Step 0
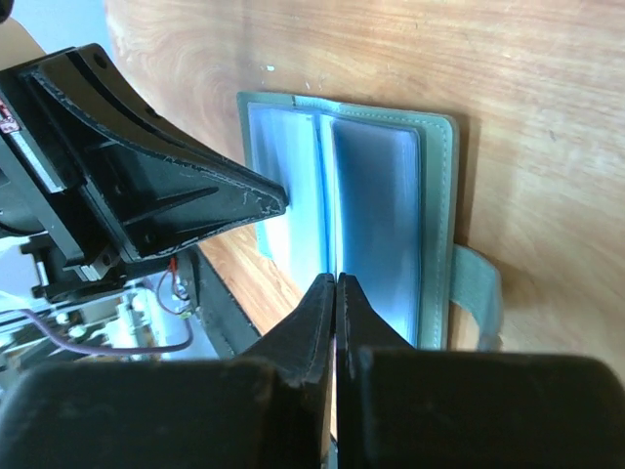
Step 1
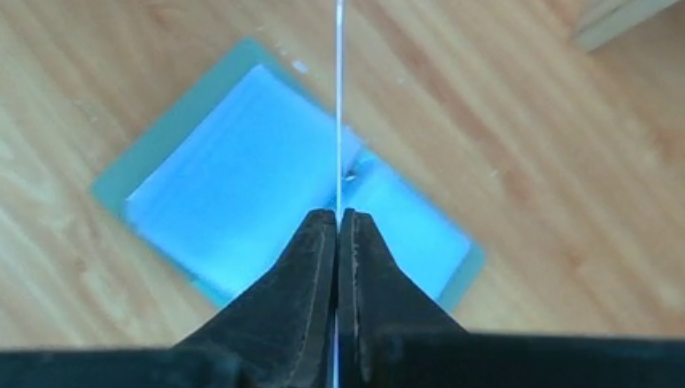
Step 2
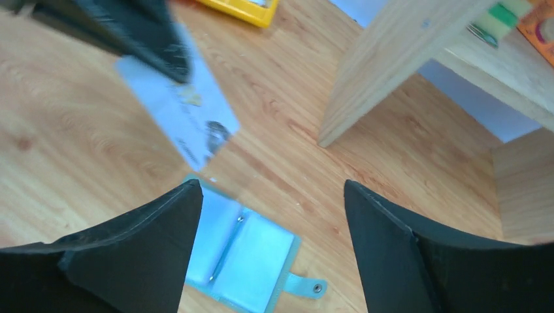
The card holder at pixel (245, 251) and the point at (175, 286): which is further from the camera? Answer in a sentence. In terms of distance to the camera, between the card holder at pixel (245, 251) and the point at (175, 286) the larger belongs to the card holder at pixel (245, 251).
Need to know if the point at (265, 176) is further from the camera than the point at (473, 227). no
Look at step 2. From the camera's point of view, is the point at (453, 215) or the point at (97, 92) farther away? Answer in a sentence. Comparing how far the point at (97, 92) and the point at (453, 215) are from the camera, the farther is the point at (453, 215).
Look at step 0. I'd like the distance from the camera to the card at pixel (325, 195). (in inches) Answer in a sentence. In camera coordinates, the card at pixel (325, 195) has a depth of 7.4 in.
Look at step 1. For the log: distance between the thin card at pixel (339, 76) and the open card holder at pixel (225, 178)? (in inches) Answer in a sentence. Between the thin card at pixel (339, 76) and the open card holder at pixel (225, 178), the distance is 3.2 in.
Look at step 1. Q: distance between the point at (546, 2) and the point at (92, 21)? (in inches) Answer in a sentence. The distance of the point at (546, 2) from the point at (92, 21) is about 10.0 in.
